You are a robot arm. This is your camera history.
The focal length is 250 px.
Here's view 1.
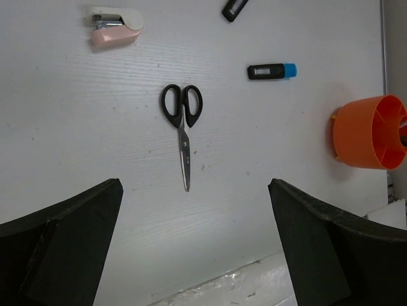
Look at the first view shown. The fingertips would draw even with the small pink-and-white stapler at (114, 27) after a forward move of 227 millimetres.
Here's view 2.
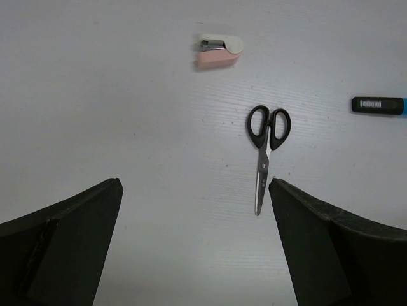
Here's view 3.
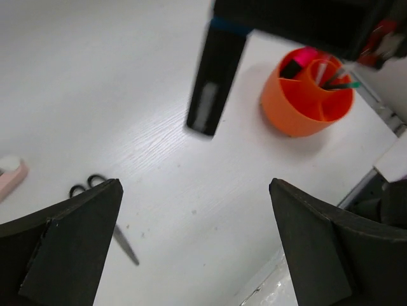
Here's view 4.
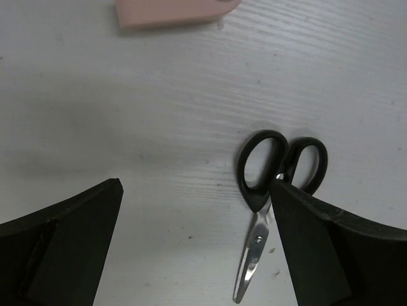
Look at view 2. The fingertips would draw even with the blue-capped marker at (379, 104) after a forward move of 211 millimetres.
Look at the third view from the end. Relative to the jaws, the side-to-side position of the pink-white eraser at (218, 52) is 25 millimetres to the right.
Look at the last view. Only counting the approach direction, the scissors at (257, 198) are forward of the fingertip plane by 8 millimetres.
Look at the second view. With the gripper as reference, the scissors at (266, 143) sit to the right.
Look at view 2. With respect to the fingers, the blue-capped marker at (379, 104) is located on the right.
